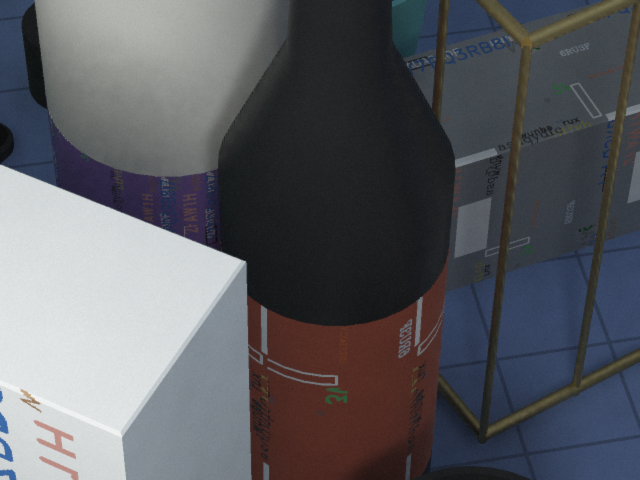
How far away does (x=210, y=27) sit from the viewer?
67.2 cm

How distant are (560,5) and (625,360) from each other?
0.715ft

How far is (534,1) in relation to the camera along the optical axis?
100.9 cm

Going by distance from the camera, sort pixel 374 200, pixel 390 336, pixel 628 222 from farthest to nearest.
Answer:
pixel 628 222, pixel 390 336, pixel 374 200

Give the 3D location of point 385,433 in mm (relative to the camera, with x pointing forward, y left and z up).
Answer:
(734, -23, -67)

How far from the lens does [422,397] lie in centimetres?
73.7

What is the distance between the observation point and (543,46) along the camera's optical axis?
2.875 ft

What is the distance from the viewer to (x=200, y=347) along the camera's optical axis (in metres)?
0.522

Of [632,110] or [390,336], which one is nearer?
[390,336]

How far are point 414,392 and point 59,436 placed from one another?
0.241m

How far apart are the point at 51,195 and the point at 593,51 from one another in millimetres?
383

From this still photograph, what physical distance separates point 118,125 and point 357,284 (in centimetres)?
10.0

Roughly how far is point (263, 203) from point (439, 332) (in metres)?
0.100

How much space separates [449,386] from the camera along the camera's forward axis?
0.849 m

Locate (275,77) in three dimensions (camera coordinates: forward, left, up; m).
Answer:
(0.646, 0.013, 0.049)

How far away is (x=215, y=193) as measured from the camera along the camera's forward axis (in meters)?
0.730

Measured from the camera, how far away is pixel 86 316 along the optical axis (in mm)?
517

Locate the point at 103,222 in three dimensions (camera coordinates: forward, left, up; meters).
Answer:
(0.537, 0.055, 0.004)

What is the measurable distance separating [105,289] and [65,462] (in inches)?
1.70

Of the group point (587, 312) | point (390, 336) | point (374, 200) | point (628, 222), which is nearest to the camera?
point (374, 200)

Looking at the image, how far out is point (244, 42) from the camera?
685 millimetres

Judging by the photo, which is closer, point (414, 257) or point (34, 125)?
point (414, 257)
